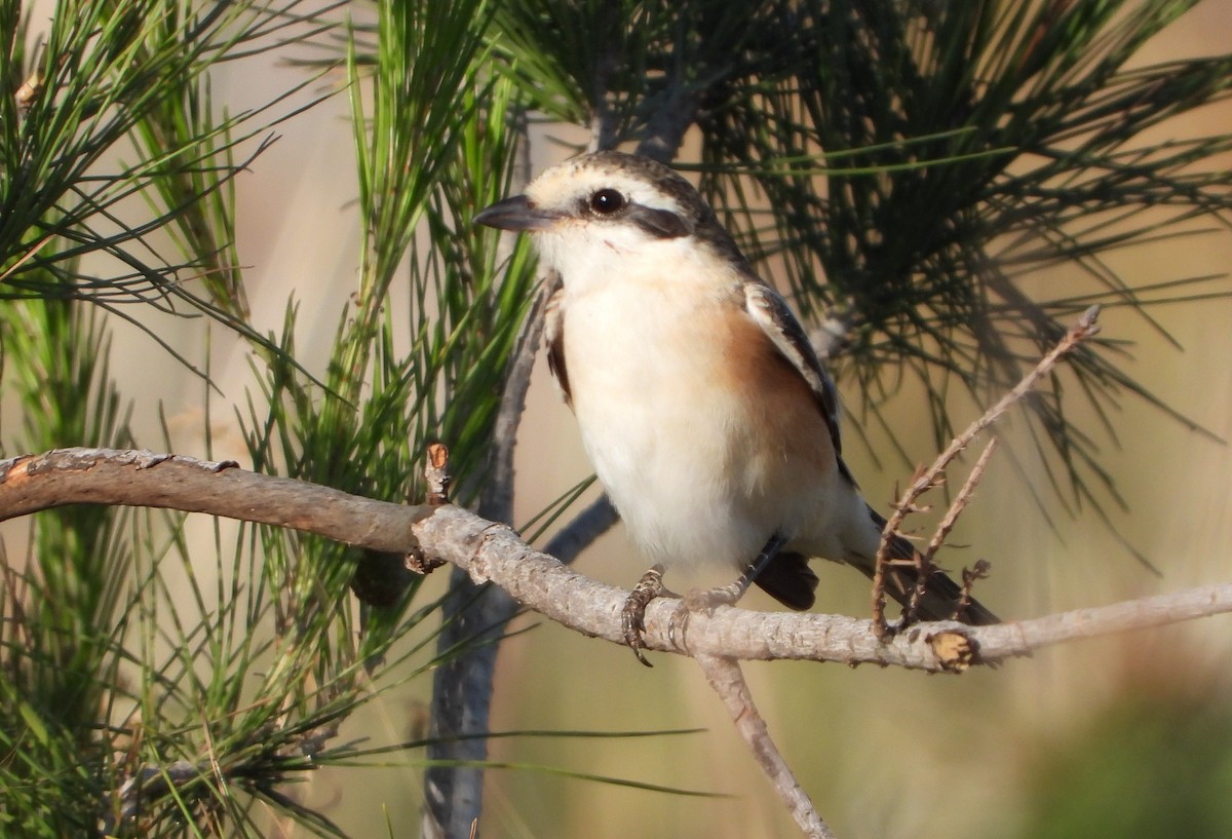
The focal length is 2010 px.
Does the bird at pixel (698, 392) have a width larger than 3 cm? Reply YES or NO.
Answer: YES
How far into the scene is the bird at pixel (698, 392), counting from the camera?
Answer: About 0.401 m
